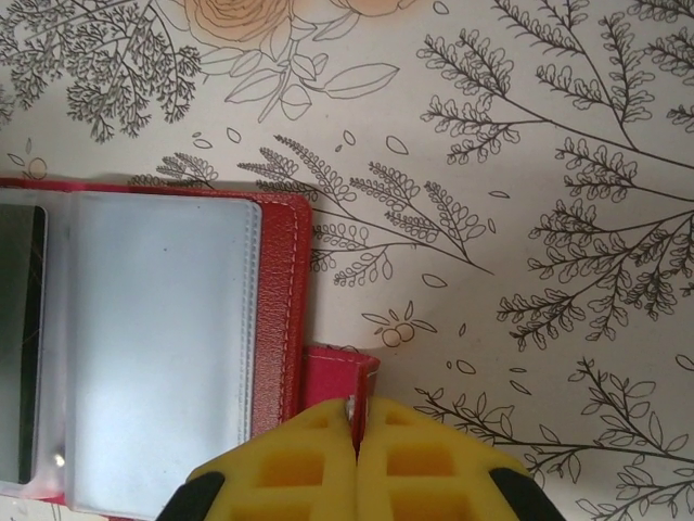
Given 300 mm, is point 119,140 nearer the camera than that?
Yes.

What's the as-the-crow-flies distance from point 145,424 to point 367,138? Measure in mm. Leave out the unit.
104

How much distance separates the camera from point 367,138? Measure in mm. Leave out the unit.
114

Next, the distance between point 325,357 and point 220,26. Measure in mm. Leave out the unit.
100

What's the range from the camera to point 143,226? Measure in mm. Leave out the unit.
121

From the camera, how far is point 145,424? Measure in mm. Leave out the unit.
123

